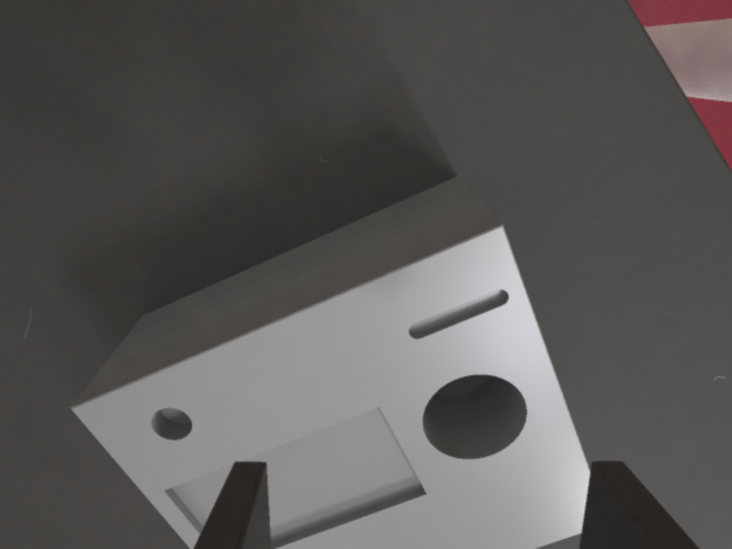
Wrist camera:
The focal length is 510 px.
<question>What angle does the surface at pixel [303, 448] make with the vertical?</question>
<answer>90 deg</answer>
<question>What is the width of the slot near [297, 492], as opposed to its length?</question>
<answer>5 centimetres</answer>
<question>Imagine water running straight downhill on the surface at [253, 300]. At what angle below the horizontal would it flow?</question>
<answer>90 deg</answer>
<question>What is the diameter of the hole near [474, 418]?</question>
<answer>4 centimetres</answer>
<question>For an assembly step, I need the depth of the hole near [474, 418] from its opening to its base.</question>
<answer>4 centimetres</answer>
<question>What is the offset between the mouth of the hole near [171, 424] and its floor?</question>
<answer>1 centimetre</answer>
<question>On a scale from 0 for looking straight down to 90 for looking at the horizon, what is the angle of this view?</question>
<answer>23 deg</answer>
